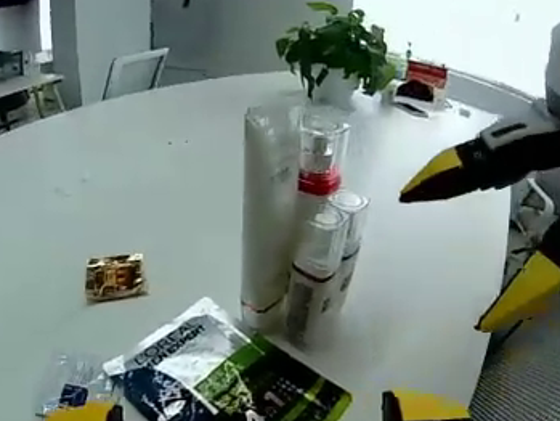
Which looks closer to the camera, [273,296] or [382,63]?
[273,296]

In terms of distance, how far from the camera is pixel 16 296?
266mm

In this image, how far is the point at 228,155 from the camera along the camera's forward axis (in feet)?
1.978

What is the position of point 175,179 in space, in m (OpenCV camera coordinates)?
(-0.160, -0.050, 0.506)

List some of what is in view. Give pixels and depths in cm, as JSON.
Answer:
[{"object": "red collar", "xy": [320, 182], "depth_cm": 24.2}]

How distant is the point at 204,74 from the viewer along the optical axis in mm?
3051

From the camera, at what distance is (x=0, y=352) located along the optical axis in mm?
205

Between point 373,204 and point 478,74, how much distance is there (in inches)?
81.74

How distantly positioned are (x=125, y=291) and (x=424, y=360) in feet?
0.931

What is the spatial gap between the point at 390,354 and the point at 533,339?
0.165 meters

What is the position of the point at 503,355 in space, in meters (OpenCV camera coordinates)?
(0.221, 0.132, 0.255)

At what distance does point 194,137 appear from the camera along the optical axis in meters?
0.679

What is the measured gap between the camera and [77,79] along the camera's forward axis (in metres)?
2.204

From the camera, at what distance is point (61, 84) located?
2330mm

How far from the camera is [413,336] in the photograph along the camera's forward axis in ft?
0.922

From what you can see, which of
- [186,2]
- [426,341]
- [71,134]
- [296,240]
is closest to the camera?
[296,240]

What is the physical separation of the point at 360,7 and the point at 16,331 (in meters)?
2.642

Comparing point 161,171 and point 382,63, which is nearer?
point 161,171
